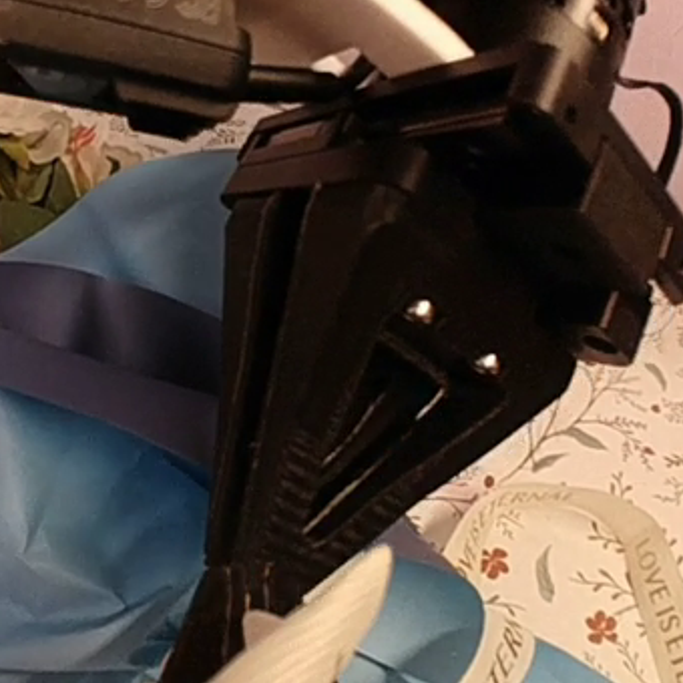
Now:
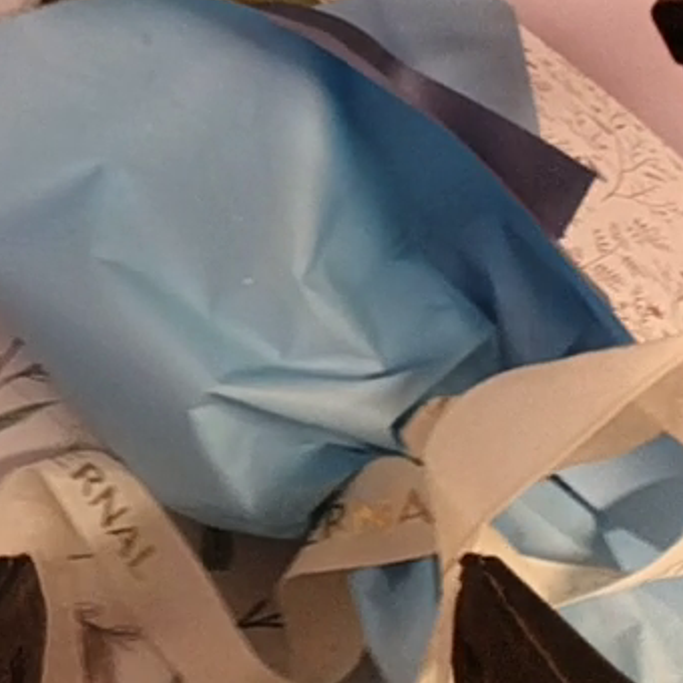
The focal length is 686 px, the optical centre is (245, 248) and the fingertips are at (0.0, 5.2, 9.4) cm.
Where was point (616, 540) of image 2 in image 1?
out of view
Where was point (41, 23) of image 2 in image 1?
out of view
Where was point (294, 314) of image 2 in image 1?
[28, 582]
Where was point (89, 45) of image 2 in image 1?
out of view
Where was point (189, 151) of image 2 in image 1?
out of view
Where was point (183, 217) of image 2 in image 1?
out of view
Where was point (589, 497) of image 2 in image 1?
[378, 656]
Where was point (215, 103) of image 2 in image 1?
out of view
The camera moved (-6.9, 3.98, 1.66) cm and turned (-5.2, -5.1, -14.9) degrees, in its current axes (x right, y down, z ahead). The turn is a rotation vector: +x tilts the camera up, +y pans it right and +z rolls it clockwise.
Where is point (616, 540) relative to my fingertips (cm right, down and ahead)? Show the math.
Same point in image 1: out of view, so can't triangulate
Estimated depth ≈ 14.9 cm
Right of the camera ≈ 9.6 cm
Down from the camera ≈ 7.6 cm
From the fingertips = (right, down, depth) - fingertips = (9.6, 7.6, 14.9) - (0.0, 5.2, 9.4) = (9.6, 2.4, 5.5) cm
If I closed now, would that point be between the fingertips? no
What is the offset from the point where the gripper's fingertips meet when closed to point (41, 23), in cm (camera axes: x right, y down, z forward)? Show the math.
Same point in image 1: out of view, so can't triangulate
Estimated depth ≈ 14.6 cm
Right of the camera ≈ -4.7 cm
Down from the camera ≈ -5.1 cm
From the fingertips = (right, down, depth) - fingertips = (-4.7, -5.1, 14.6) - (0.0, 5.2, 9.4) = (-4.7, -10.3, 5.2) cm
If I closed now, would that point be between the fingertips? no
